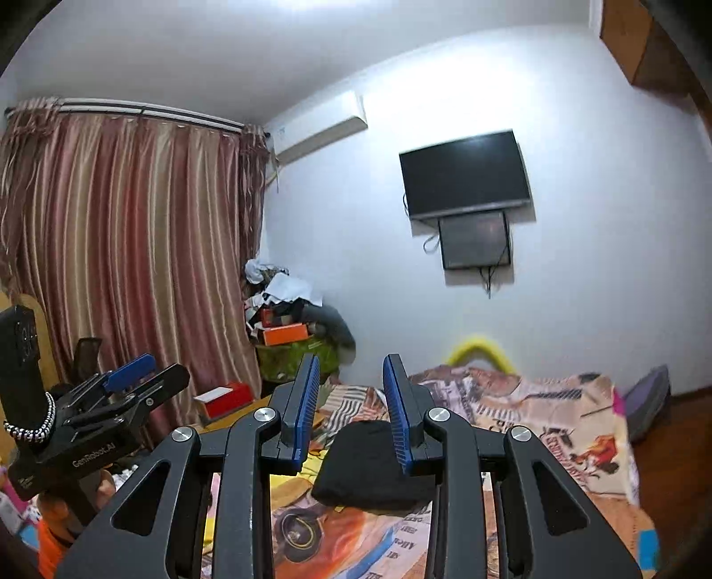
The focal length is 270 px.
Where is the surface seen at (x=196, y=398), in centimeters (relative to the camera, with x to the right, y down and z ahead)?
(-72.3, 49.7, 111.3)

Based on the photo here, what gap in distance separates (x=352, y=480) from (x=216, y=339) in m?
1.550

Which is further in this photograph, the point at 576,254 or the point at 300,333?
the point at 300,333

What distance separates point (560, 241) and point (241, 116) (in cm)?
254.5

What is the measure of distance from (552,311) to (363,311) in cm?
122.2

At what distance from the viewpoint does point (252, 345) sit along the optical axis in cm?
187.1

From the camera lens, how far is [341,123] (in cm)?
164.0

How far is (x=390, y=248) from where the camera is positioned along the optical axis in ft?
5.619

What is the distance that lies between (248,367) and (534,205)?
208.7 centimetres

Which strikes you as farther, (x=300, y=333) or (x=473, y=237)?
(x=300, y=333)

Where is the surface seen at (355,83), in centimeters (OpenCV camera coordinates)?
(6.4, -160.6, 163.3)

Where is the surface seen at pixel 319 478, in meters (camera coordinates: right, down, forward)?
(-0.065, 0.432, 0.543)

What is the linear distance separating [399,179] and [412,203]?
22.0cm

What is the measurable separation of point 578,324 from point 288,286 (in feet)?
6.012

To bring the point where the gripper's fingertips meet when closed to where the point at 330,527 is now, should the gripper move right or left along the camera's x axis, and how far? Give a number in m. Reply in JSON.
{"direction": "left", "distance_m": 0.036}

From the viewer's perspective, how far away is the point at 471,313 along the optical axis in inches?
58.20

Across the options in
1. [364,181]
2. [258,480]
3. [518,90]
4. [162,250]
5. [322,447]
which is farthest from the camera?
[364,181]

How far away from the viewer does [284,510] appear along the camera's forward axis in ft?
1.489

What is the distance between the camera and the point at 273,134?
83.54 inches

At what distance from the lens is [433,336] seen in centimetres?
163.2

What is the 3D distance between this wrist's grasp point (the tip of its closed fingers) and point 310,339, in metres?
1.698

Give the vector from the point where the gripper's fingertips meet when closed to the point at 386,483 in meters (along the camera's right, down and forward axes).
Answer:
(0.081, 0.358, 0.347)

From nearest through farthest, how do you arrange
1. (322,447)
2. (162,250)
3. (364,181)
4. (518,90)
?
(322,447) < (518,90) < (162,250) < (364,181)

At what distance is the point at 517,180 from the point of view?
1157 millimetres

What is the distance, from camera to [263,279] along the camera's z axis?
2.134 metres

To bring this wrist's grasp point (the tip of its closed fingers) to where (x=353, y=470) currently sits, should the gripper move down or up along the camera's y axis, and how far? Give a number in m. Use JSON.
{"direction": "down", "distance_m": 0.363}

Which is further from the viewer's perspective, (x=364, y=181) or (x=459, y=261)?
(x=364, y=181)
